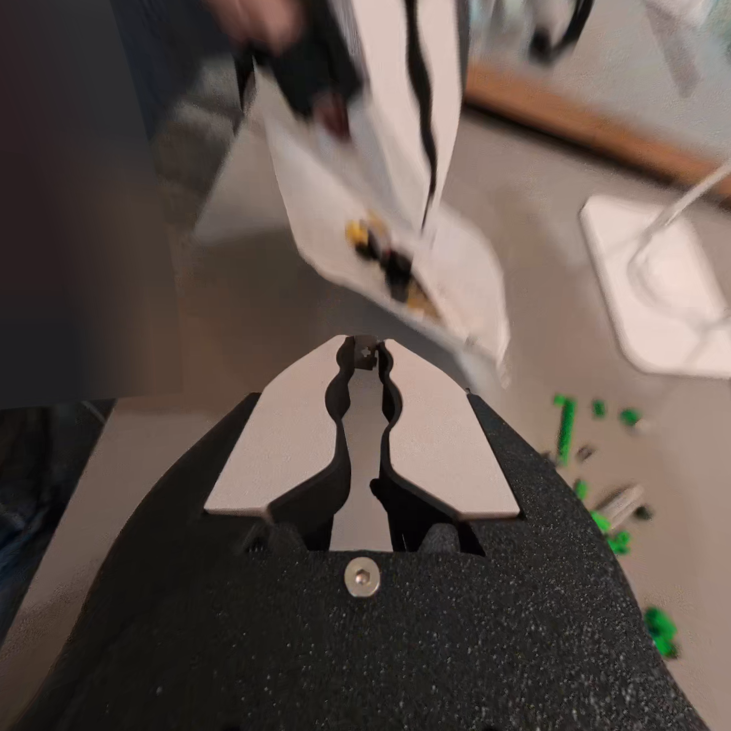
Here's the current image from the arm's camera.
Query: Is it the bag at <455, 268> or the surface at <619, 336> that's farther from the camera?
Result: the surface at <619, 336>
Query: For this image, is the camera closer to the surface at <391, 254> or not, when compared with the surface at <514, 336>? Reply YES or NO.
Result: YES
Query: Estimate depth: the surface at <347, 286>.
Result: 10.8 inches
Query: Give an estimate of the distance between the surface at <543, 354> and the surface at <514, 336>.
Result: 1.3 inches
Query: For this image, determine the depth of the surface at <543, 354>.
Result: 11.8 inches
Query: Camera-to-surface at <492, 477> range?
Result: 2.8 inches
Query: What's the as-the-crow-flies distance from the bag at <455, 268> to the surface at <492, 477>?
Result: 4.1 inches
Query: The surface at <519, 170> is how far from the camera?
Result: 15.1 inches
